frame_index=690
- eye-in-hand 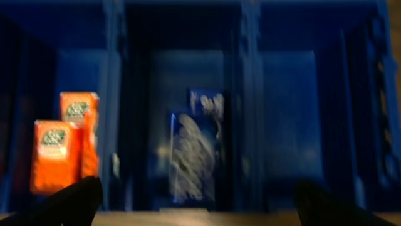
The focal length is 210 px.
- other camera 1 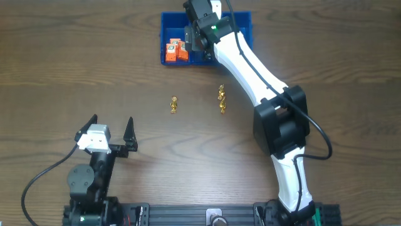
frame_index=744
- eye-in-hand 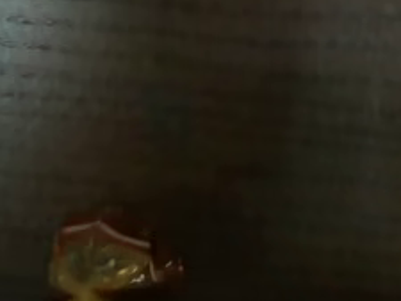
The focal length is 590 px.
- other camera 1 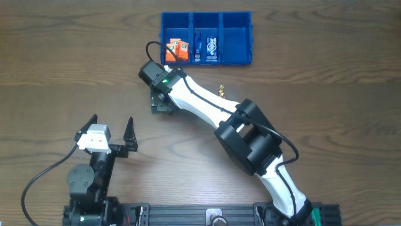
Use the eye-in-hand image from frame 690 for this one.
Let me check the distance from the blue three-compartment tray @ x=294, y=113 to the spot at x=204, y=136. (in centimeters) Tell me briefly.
About 10.5 centimetres.
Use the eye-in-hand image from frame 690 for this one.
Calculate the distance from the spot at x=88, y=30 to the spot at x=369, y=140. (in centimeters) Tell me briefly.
Best guess: 24.8 centimetres.
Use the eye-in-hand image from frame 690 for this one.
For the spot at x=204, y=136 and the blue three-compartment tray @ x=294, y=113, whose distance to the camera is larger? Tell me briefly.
That would be the blue three-compartment tray @ x=294, y=113.
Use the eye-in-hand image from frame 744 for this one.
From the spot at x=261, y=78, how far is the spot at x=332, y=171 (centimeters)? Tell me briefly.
The distance is about 1.9 centimetres.
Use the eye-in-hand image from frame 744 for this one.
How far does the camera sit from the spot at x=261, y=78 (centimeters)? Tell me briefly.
9.3 centimetres or so.
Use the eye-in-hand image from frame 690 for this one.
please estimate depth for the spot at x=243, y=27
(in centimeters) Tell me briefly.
Somewhere near 14.8 centimetres.
